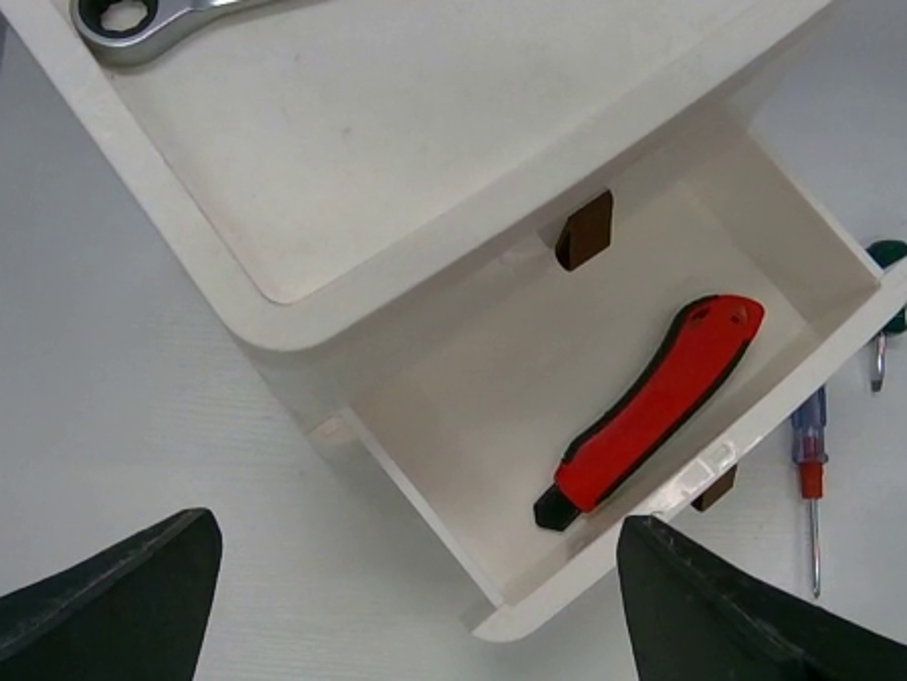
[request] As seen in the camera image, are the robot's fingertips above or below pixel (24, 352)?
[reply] Below
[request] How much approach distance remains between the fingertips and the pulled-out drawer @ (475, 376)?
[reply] Roughly 20.6 cm
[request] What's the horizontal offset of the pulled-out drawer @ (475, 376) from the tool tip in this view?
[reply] 2.0 cm to the right
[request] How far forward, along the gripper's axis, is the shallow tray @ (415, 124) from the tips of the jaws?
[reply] Roughly 17.2 cm
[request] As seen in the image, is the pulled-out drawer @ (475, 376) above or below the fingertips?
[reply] Above
